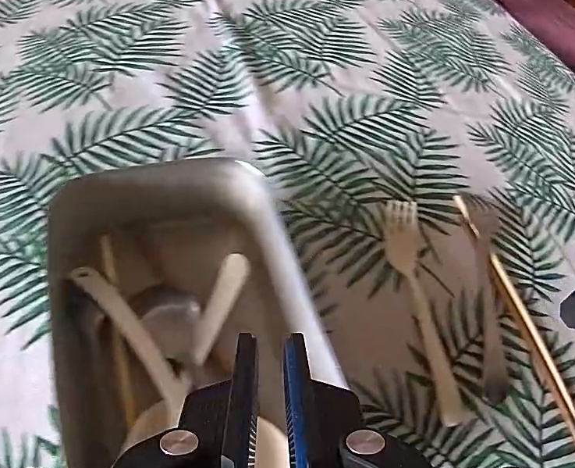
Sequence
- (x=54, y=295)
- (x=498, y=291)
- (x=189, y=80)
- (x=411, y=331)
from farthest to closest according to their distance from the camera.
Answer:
(x=189, y=80)
(x=498, y=291)
(x=411, y=331)
(x=54, y=295)

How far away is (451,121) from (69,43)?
384 millimetres

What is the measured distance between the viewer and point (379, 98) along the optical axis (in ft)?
1.408

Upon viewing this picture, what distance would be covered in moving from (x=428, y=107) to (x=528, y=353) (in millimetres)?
254

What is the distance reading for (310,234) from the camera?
0.315 metres

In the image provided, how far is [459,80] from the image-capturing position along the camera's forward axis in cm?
48.5

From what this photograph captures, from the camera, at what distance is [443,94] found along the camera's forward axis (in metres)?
0.460

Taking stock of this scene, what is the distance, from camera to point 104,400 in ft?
0.732

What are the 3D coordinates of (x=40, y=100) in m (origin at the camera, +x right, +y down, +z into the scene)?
(-0.210, -0.114, 0.360)

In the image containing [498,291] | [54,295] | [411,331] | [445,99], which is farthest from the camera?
[445,99]

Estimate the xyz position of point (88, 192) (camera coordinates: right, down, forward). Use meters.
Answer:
(-0.110, -0.023, 0.249)

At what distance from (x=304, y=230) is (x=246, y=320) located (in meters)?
0.079

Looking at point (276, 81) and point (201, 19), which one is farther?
point (201, 19)

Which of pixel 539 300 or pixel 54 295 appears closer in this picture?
pixel 54 295

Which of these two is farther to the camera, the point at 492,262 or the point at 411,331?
the point at 492,262

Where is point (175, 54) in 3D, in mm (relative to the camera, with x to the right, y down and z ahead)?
(-107, -172, 428)

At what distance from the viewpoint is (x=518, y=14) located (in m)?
0.906

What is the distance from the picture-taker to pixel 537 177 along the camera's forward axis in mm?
403

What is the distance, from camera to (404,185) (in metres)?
0.363

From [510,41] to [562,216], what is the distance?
349 mm

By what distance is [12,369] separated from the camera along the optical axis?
0.224m

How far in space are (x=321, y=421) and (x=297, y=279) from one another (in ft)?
0.492

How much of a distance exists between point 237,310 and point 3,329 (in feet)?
0.453
